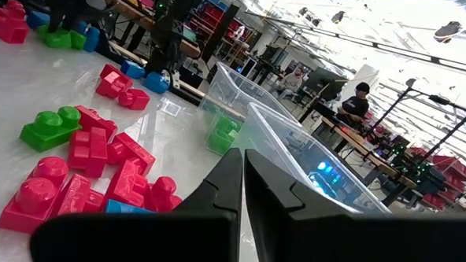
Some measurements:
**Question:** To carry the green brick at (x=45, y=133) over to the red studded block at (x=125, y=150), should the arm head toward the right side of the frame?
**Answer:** yes

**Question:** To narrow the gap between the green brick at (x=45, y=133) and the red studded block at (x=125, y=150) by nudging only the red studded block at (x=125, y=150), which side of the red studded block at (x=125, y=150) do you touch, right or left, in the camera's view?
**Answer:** right

